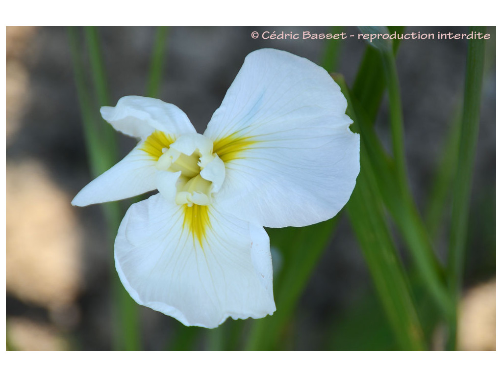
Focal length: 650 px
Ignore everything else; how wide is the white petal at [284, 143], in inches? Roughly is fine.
3 in.

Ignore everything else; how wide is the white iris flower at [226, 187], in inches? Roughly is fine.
5 in.

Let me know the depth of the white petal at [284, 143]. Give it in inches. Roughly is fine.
10 in.

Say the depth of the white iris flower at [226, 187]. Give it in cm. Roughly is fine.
27 cm.

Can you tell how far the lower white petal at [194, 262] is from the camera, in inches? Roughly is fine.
11 in.

